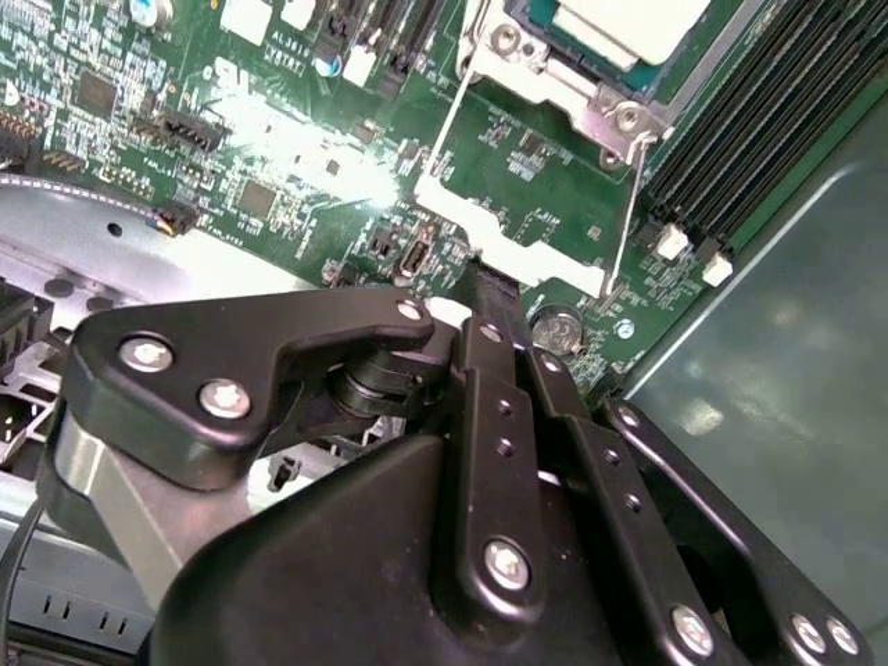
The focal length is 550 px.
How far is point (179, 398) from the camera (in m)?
0.067
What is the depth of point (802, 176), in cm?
18.7
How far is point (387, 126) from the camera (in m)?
0.182
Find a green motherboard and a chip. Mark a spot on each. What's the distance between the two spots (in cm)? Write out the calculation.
Green motherboard: at (297, 167), depth ≈ 18.9 cm
Chip: at (97, 93), depth ≈ 17.7 cm
Offset across the image ≈ 6.6 cm
Depth offset = 18.9 − 17.7 = 1.2 cm
Total distance = √(offset across the image² + depth offset²) = √(6.6² + 1.2²) = 6.7 cm
